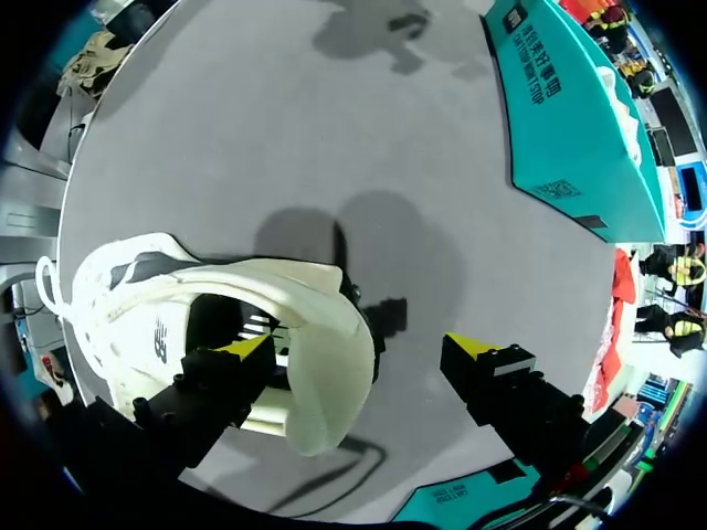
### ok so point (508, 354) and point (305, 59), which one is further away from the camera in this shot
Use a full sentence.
From the camera's viewpoint, the farther of point (508, 354) and point (305, 59) is point (305, 59).

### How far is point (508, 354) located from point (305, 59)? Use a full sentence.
The vector from point (508, 354) to point (305, 59) has a length of 28.0 centimeters.

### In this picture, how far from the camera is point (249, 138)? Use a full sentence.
Measured from the camera, point (249, 138) is 16.8 centimeters away.

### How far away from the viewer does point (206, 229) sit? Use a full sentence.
From where the picture was taken, point (206, 229) is about 16.5 centimeters away.

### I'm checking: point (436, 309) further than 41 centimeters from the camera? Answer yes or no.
no

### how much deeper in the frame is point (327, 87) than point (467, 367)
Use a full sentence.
Seen from the camera, point (327, 87) lies further off than point (467, 367) by about 9.9 centimeters.

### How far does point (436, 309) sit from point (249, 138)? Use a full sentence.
The distance separating point (249, 138) and point (436, 309) is roughly 21.9 centimeters.

